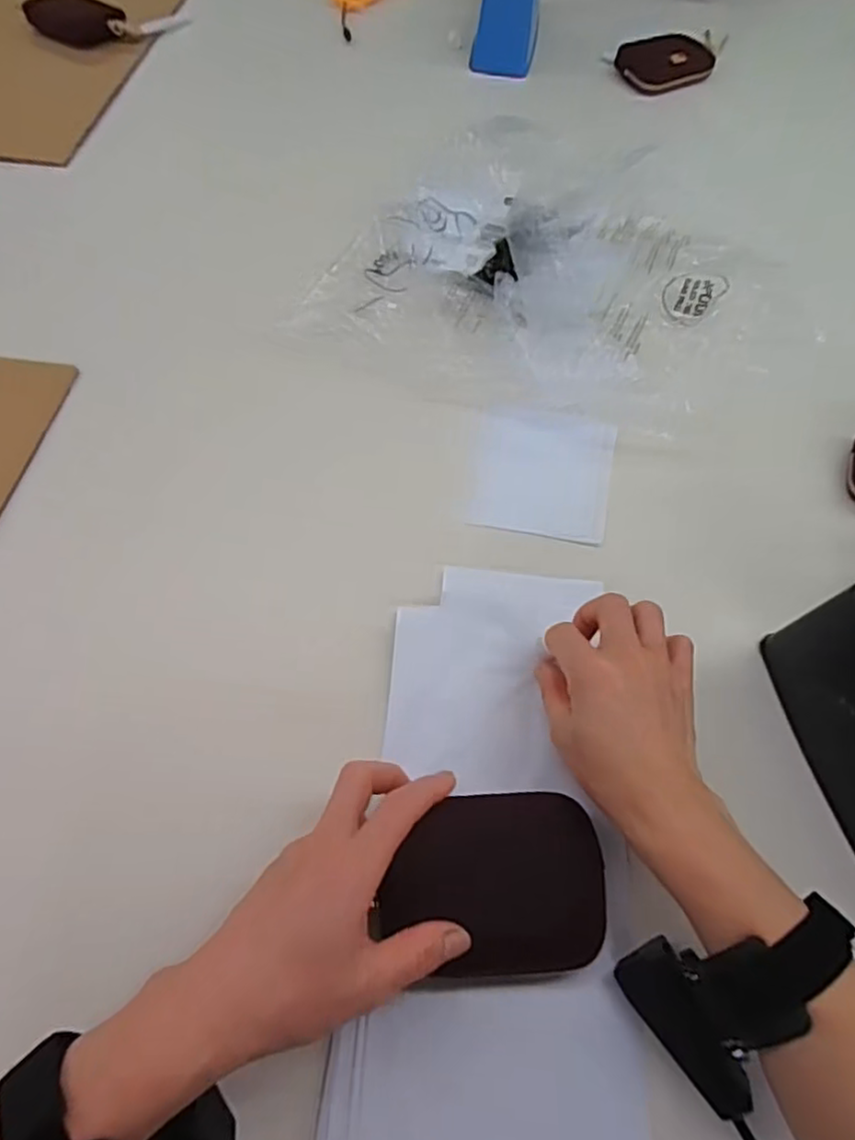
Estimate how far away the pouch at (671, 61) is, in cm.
76.8
